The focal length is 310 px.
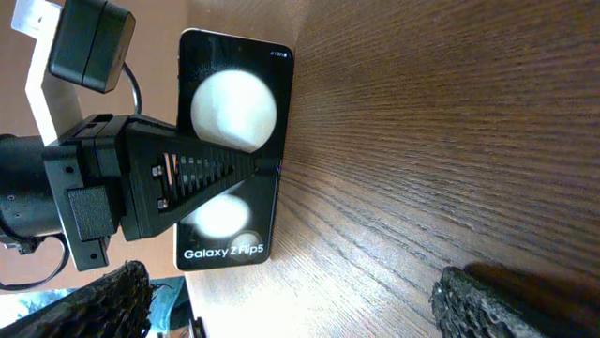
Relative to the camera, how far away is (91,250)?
15.0 centimetres

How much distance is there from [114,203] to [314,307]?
0.12 m

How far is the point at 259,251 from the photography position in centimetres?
23.5

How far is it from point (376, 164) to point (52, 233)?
0.17 meters

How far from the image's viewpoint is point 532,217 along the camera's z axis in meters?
0.08

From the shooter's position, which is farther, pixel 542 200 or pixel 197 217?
pixel 197 217

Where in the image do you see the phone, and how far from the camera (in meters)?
(234, 103), 0.196 meters

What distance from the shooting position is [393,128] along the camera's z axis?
0.12 meters

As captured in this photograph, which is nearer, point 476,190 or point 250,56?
point 476,190

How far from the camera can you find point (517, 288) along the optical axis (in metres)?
0.08

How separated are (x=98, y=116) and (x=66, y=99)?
3.5 cm

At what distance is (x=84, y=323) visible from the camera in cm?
6.7

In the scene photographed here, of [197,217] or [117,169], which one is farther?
[197,217]

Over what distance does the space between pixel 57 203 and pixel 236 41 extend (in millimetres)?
128

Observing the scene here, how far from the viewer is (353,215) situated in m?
0.14

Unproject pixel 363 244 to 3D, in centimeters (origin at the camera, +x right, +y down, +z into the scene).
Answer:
(3.0, 3.5, 13.9)

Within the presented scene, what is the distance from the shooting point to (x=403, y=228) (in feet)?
0.38

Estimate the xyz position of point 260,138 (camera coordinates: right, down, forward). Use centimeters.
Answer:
(-2.5, -2.0, 20.9)
